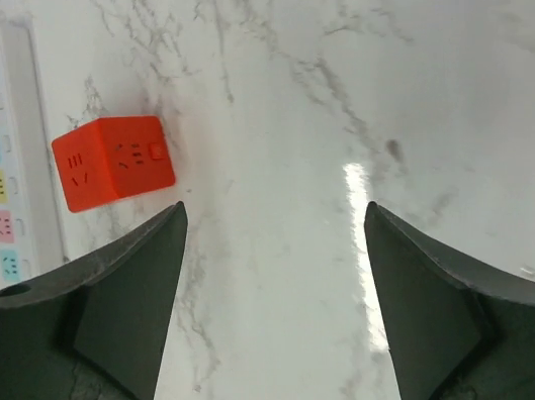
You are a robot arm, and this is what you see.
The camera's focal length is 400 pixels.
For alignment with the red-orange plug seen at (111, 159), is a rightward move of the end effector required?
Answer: no
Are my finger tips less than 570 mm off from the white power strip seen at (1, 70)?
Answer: yes
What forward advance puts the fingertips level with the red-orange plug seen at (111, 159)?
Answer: 98 mm
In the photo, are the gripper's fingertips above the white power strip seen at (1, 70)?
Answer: no
